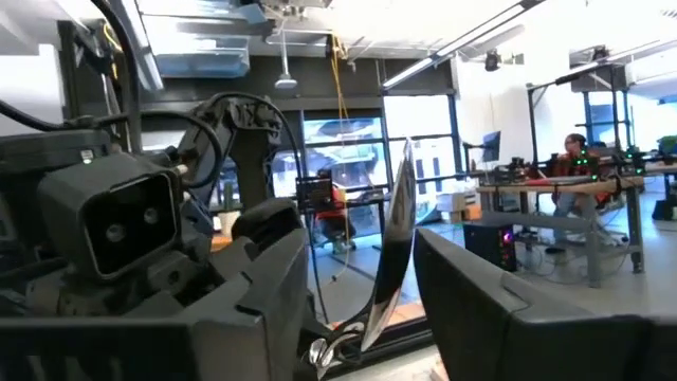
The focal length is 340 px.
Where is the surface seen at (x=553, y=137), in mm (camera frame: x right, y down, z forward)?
(2307, -549, 3627)

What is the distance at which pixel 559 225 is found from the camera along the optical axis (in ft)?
9.216

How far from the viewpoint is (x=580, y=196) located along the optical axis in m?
2.706

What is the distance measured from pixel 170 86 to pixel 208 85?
36.8cm

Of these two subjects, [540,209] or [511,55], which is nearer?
[540,209]

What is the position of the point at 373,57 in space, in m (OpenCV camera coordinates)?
(0.494, -1.746, 4.579)

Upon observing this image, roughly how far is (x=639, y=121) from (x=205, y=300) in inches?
209.00

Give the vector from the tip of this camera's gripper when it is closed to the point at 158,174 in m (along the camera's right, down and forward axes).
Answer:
(-0.099, -0.026, 0.061)

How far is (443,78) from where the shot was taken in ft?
16.745

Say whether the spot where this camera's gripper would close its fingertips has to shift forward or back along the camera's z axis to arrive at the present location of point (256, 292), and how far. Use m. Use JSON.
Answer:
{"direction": "back", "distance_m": 0.042}

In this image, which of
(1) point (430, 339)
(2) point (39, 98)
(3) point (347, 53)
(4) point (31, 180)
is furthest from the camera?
(3) point (347, 53)

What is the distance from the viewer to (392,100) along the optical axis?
4778 mm

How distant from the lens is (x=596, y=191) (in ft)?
8.266

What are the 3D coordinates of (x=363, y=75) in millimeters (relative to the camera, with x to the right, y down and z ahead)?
(355, -1514, 4609)

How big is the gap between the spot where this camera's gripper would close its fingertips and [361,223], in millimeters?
4298

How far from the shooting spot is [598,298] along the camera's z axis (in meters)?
2.325

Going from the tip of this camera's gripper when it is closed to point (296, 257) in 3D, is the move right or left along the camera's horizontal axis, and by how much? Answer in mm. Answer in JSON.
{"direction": "left", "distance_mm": 20}

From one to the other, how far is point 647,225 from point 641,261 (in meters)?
1.648

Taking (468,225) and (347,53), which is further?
(347,53)

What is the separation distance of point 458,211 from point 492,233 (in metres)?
1.918

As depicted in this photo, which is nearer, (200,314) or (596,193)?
(200,314)

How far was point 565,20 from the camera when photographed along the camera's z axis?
3.896m

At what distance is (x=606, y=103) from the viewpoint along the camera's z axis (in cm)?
361.5

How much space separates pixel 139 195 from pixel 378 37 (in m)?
4.222

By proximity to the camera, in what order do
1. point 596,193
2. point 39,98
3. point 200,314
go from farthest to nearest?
1. point 39,98
2. point 596,193
3. point 200,314

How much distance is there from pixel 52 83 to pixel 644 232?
20.108 feet

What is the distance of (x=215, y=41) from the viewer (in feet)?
10.014
